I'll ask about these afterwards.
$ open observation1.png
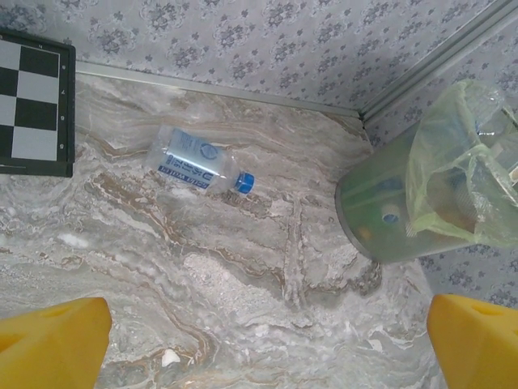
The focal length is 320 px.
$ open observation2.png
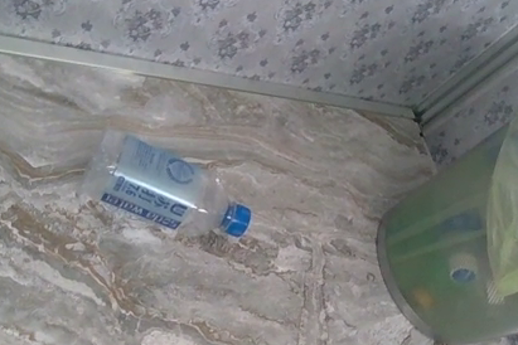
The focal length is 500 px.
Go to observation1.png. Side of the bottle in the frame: left.
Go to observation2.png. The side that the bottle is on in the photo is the left.
